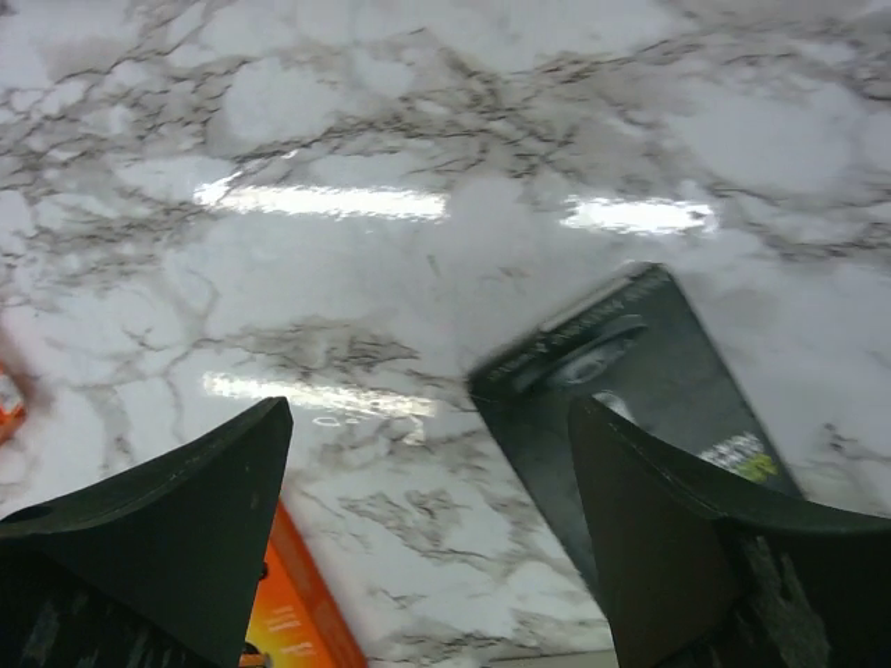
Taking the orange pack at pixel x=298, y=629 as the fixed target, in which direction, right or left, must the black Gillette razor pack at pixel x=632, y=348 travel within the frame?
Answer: Left.
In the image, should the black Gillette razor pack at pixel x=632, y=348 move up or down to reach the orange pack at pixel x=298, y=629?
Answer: Down.
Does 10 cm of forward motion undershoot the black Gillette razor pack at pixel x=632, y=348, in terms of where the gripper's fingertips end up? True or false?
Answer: False.
